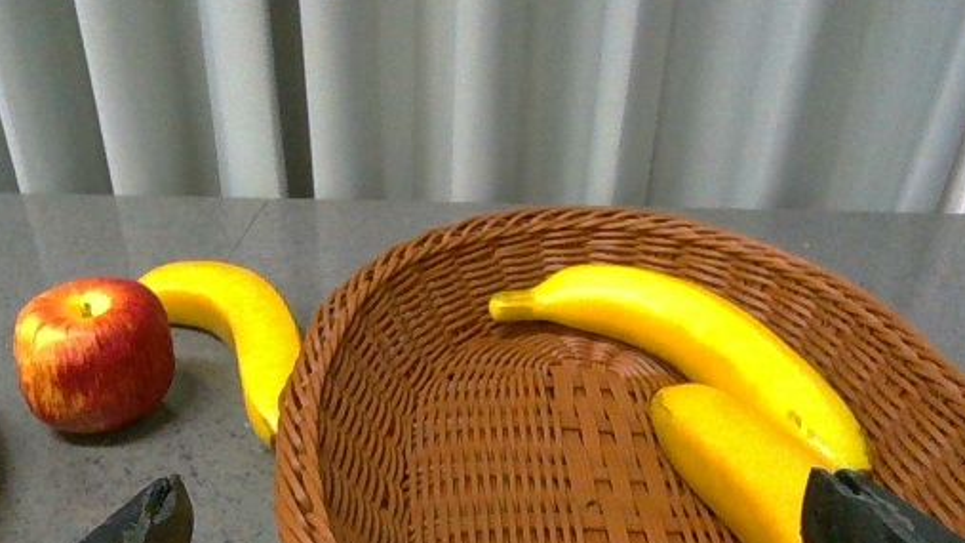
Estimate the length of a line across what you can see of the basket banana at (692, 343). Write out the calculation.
Physical size ~ 15.7 cm
Edges: (545, 280), (849, 410)
Size in the image = sqrt((849 - 545)**2 + (410 - 280)**2) = 331 px
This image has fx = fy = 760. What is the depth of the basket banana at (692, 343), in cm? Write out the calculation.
Distance = focal length * physical size / size in the image = 760 * 15.7 / 331 = 36.0 cm
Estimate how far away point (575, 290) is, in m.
0.40
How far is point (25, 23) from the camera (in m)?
0.59
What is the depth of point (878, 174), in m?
0.62
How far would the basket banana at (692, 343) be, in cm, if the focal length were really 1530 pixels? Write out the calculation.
Distance = focal length * physical size / size in the image = 1530 * 15.7 / 331 = 72.6 cm
